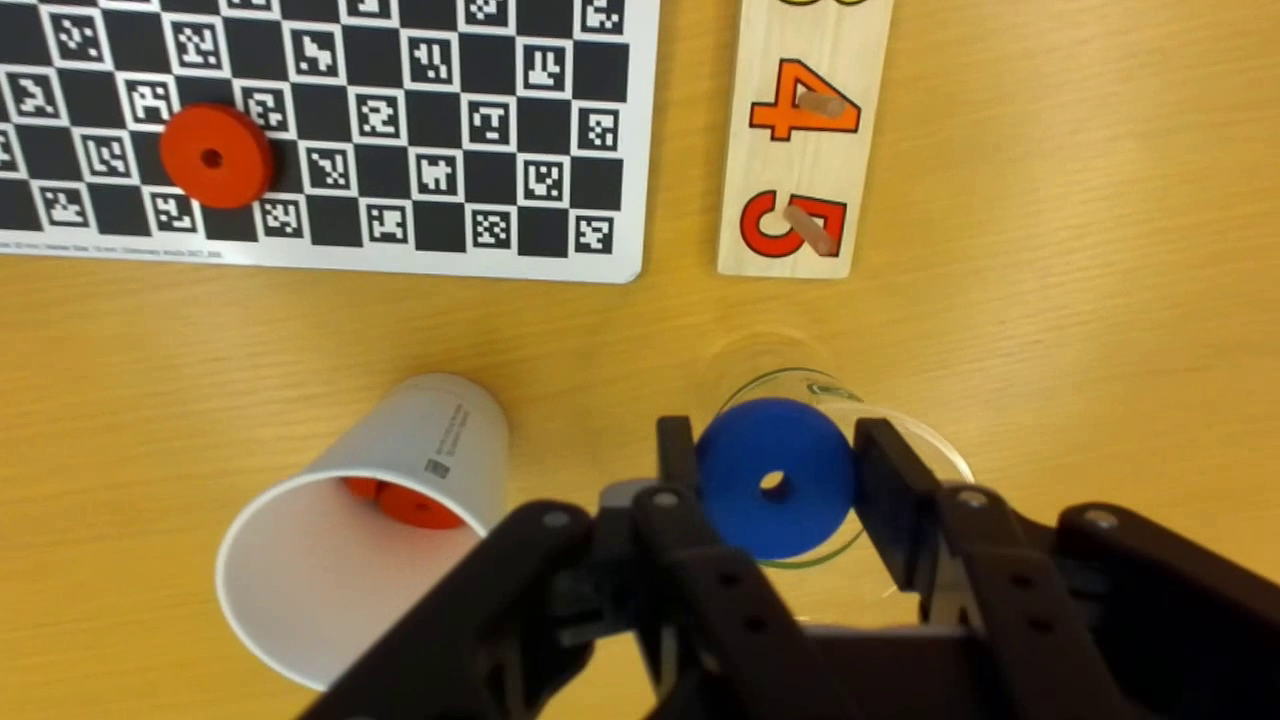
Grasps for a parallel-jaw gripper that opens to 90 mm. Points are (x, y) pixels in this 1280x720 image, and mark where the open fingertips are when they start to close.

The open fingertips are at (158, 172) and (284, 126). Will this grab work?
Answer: Yes

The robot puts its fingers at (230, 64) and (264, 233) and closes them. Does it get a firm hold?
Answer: Yes

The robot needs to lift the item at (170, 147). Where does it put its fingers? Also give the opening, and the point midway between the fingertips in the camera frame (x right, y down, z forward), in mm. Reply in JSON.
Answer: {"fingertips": [[178, 72], [268, 228]], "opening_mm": 59, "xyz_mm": [-153, -77, 269]}

